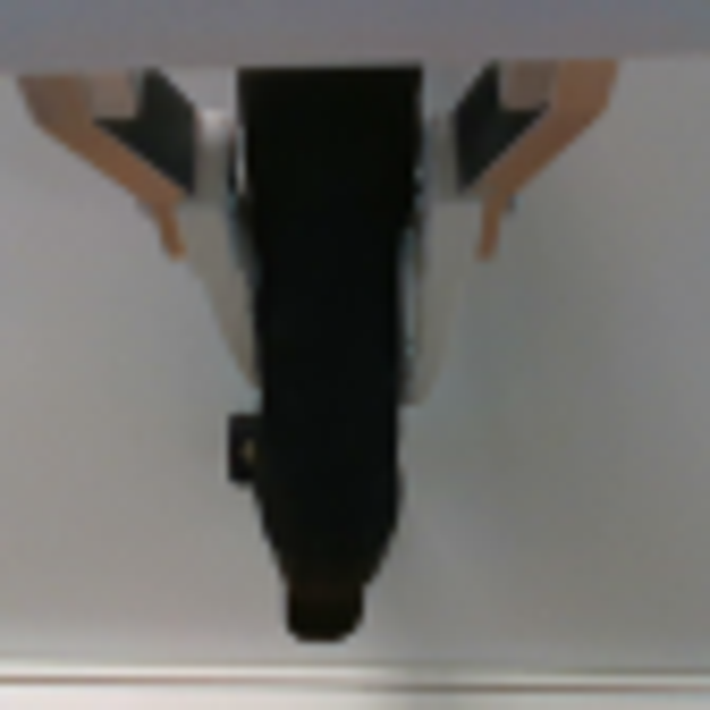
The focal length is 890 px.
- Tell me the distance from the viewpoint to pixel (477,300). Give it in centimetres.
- The depth is 45.5cm.
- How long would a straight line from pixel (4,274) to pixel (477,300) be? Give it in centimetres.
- It comes to 23.8cm.
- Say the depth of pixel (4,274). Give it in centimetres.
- The camera is 44.6cm from pixel (4,274).
